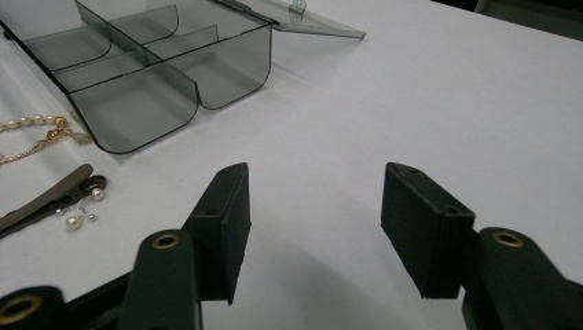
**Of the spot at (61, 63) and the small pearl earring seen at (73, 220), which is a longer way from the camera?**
the spot at (61, 63)

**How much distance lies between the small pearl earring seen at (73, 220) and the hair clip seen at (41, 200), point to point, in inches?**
0.8 in

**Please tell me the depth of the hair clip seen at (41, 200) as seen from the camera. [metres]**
0.138 m

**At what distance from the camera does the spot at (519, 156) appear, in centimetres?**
18.3 cm

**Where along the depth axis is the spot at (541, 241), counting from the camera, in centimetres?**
14.2 cm

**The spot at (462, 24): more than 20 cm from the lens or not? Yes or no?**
yes

